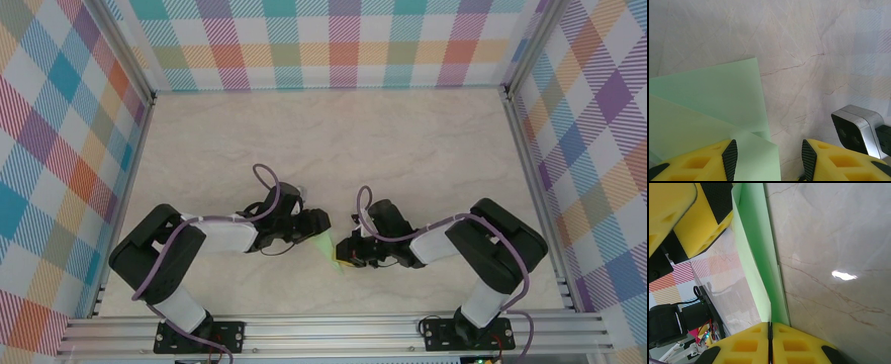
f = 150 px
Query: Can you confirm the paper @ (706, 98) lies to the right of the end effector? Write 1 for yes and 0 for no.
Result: 0
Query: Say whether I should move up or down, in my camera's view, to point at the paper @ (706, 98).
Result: up
